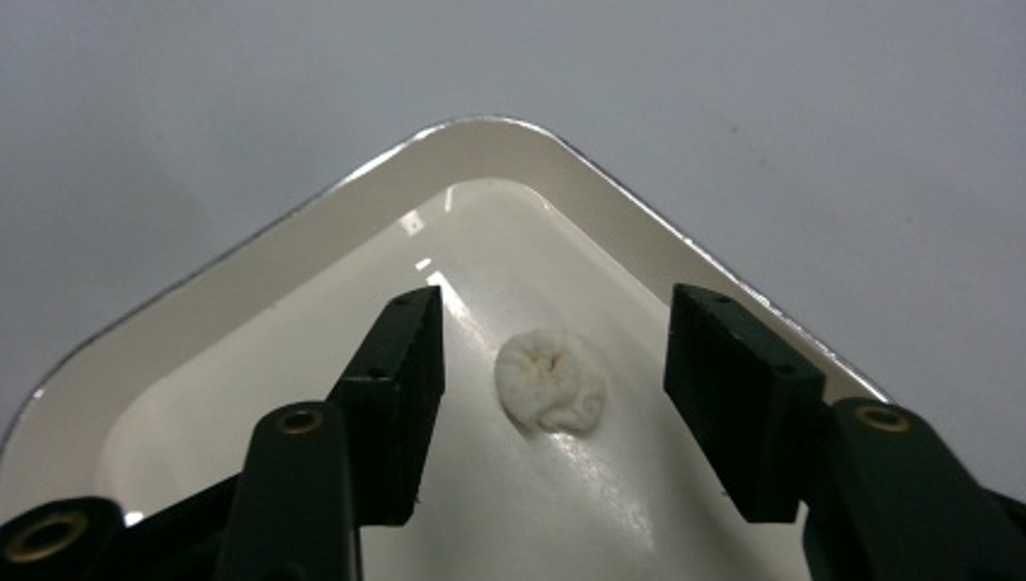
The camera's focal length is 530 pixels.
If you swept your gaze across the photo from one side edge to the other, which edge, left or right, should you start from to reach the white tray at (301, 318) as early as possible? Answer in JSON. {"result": "left"}
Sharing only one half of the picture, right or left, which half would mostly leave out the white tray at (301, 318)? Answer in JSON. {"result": "right"}
